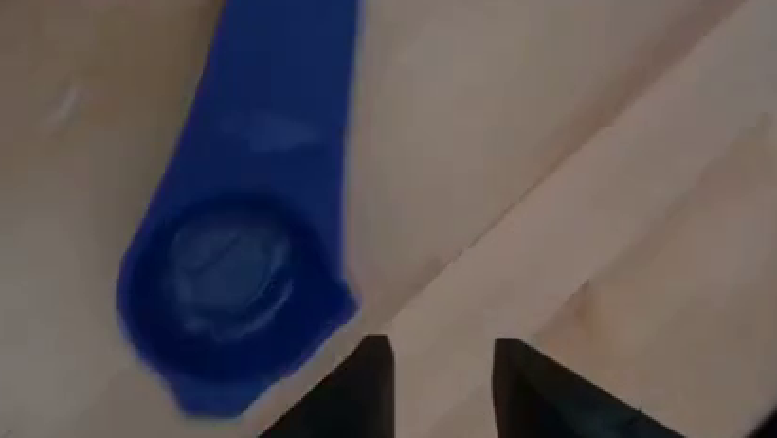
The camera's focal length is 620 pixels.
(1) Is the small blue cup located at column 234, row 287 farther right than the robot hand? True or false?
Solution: false
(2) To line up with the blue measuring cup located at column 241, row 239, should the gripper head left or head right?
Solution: left
